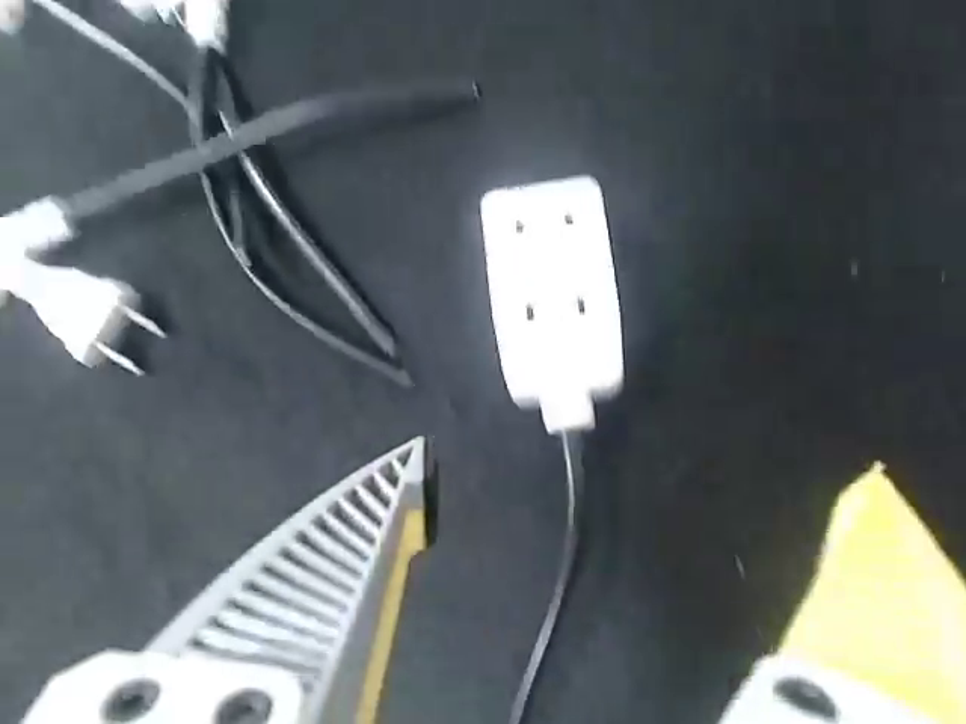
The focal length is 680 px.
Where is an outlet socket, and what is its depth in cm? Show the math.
Pixel: (550, 288)
Edge pixels: (493, 314), (617, 298)
Apparent span = √((617 − 493)² + (314 − 298)²) = 125 px
Physical span ≈ 2.9 cm
Depth = focal length × physical span / apparent span = 680 × 2.9 / 125 = 15.8 cm
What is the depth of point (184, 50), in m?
0.221
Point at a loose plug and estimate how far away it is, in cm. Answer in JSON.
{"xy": [88, 314], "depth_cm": 20.2}
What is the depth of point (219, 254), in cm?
20.8
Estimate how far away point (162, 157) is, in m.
0.217
